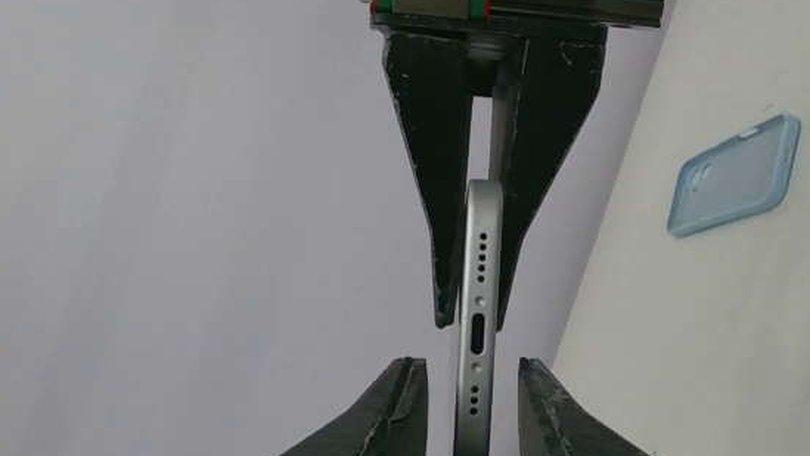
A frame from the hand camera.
<question>Give me the fingertip distance to the phone seen at column 486, row 197.</question>
<answer>approximately 4.2 cm</answer>
